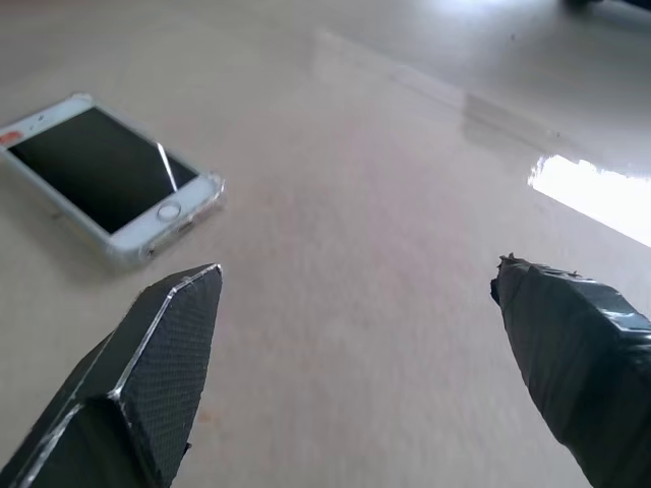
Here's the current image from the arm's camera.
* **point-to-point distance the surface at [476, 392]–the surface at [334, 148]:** 149 mm.
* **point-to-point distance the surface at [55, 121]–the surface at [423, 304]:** 225 mm.
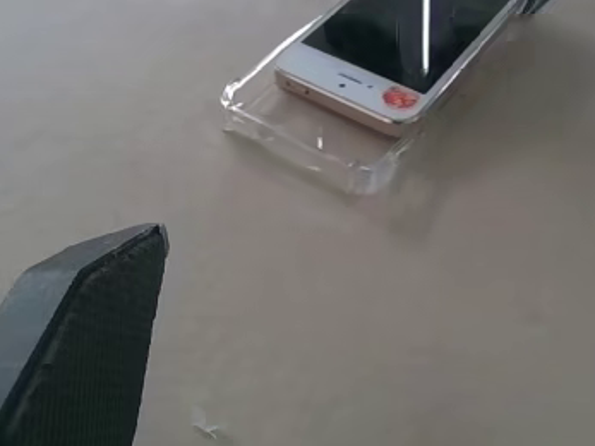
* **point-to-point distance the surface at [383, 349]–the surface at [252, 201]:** 61 mm.
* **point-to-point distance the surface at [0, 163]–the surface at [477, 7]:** 180 mm.
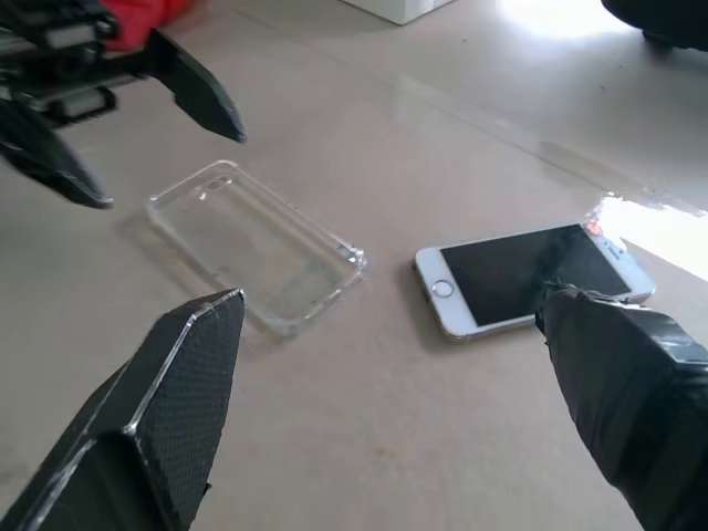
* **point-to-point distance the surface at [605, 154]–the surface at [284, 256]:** 223 mm.
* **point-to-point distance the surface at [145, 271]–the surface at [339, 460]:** 143 mm.
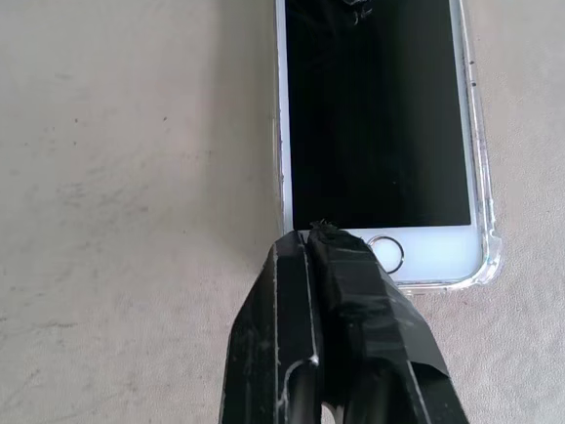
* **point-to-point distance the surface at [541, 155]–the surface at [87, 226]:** 133 mm.
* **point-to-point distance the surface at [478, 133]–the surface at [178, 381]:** 111 mm.
